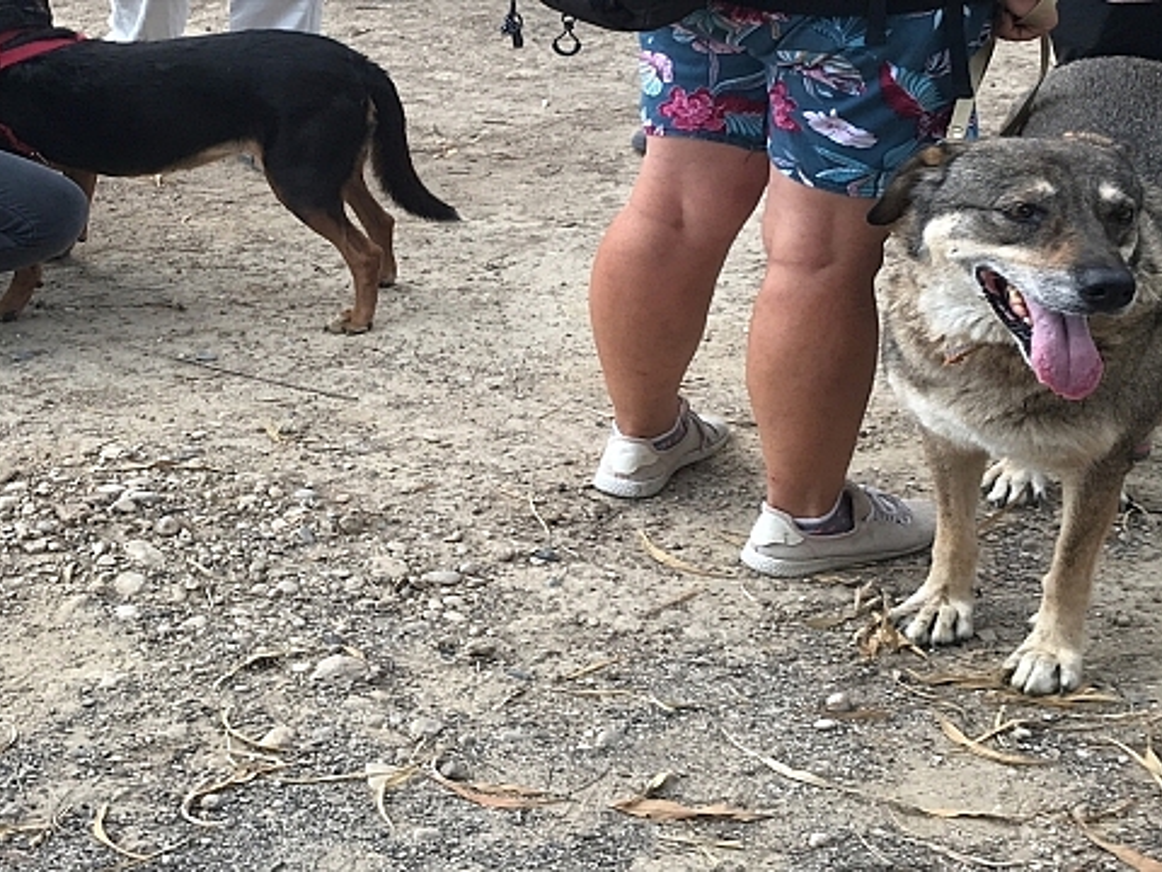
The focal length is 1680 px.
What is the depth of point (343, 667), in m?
2.896
